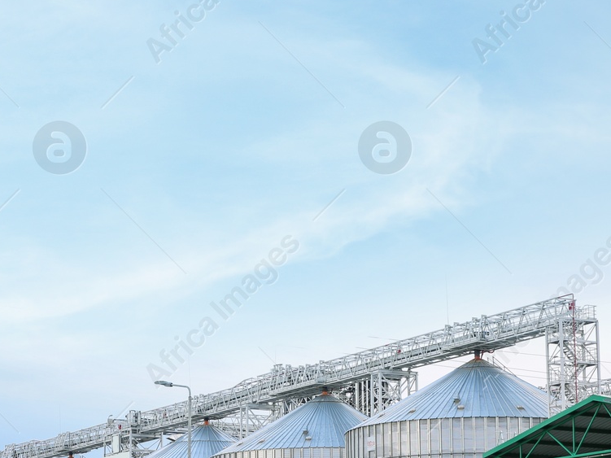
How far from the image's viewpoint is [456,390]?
219ft

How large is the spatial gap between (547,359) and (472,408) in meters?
5.74

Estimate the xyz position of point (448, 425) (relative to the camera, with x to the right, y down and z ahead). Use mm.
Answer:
(7054, 9673, 64531)

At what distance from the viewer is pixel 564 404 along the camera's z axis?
6747 centimetres

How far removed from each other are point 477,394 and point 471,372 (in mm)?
2226

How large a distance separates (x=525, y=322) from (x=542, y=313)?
97 centimetres

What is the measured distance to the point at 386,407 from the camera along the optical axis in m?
71.1

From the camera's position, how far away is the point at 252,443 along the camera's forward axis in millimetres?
75695

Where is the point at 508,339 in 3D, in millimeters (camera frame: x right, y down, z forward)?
(10634, 5843, 69329)

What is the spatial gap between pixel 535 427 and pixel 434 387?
21.9 metres

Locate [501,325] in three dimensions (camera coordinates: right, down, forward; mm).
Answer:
(10366, 5153, 69857)

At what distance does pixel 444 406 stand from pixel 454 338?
6669mm

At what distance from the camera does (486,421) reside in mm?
64158

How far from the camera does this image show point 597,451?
49550 mm

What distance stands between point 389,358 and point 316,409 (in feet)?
17.6

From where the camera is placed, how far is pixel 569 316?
223 feet

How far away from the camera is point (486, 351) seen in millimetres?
70917

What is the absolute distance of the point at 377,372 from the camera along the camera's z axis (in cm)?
7648
